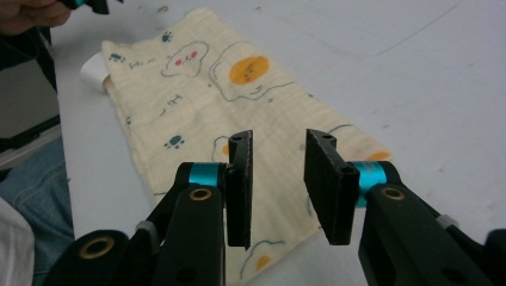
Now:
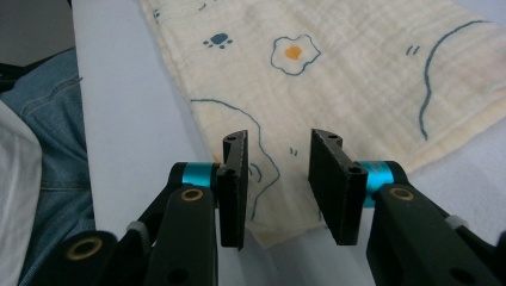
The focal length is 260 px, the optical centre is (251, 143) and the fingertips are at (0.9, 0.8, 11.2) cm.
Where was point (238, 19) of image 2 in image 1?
[189, 122]
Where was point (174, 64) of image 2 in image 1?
[142, 164]
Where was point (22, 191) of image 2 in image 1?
[17, 278]
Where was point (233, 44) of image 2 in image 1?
[185, 144]
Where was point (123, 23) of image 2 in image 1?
[102, 128]
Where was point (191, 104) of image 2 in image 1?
[154, 197]
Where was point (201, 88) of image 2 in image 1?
[161, 184]
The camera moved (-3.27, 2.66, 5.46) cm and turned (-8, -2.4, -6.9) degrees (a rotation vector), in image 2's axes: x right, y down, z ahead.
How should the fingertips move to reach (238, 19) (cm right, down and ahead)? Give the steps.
Same point in image 1: (189, 122)
Lens distortion: small
Corrected for the turn = (189, 122) rotated by (8, 2.4, 6.9) degrees = (204, 78)
Shift in y = 78 - 19 = 59 px
Pixels from centre = 78 - 143 = -65 px
Depth = (focal length * move down - pixels from centre * move ahead) / shift = (260 * 2.66 - (-65) * 5.46) / 59 = (691.6 - (-354.9)) / 59 = 1046.5 / 59 = 17.7 cm
Right of the camera ~ -1.0 cm
Down from the camera ~ -8.6 cm
From the fingertips = (right, down, depth) - fingertips = (-1.0, -8.6, 17.7) - (0.9, 0.8, 11.2) = (-1.9, -9.4, 6.5) cm
Is that point where the fingertips would close? no
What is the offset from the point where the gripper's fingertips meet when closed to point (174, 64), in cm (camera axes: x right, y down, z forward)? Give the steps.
Same point in image 1: (142, 164)
Lens distortion: small
Corrected for the turn = (142, 164) rotated by (8, 2.4, 6.9) degrees = (155, 115)
Shift in y = 115 - 64 = 51 px
Pixels from centre = 115 - 143 = -28 px
Depth = (focal length * move down - pixels from centre * move ahead) / shift = (260 * 2.66 - (-28) * 5.46) / 51 = (691.6 - (-152.88)) / 51 = 844.48 / 51 = 16.6 cm
Right of the camera = (x - centre x) * depth / focal length = (174 - 251) * 16.6 / 260 = -4.9 cm
Down from the camera = (y - centre y) * depth / focal length = (64 - 143) * 16.6 / 260 = -5.0 cm
From the fingertips = (right, down, depth) - fingertips = (-4.9, -5.0, 16.6) - (0.9, 0.8, 11.2) = (-5.8, -5.8, 5.4) cm
Is that point where the fingertips would close? no
